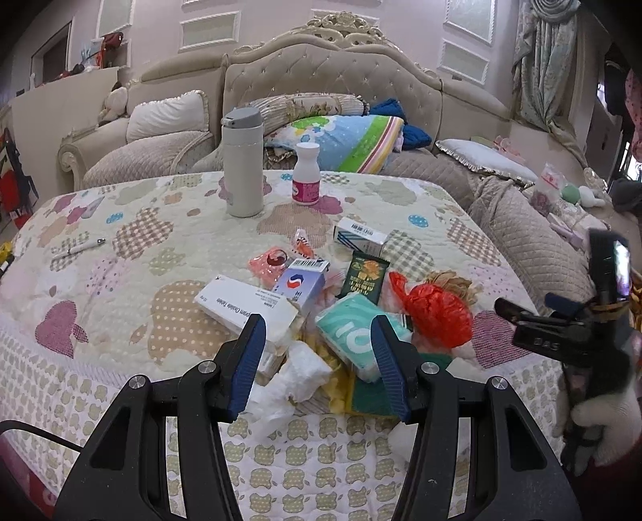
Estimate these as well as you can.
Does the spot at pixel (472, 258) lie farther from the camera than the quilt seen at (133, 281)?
yes
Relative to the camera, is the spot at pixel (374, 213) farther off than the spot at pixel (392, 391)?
yes
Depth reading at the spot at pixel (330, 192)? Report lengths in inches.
18.7
